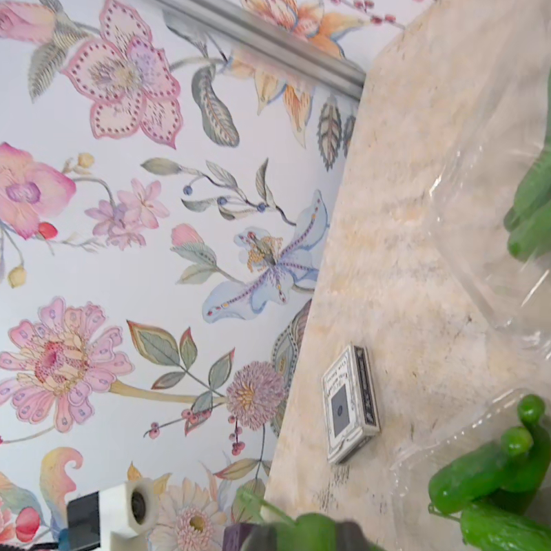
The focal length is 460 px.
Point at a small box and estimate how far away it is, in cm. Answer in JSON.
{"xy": [348, 385], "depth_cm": 43.0}
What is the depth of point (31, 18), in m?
0.56
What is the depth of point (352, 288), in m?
0.51
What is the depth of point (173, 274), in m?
0.61
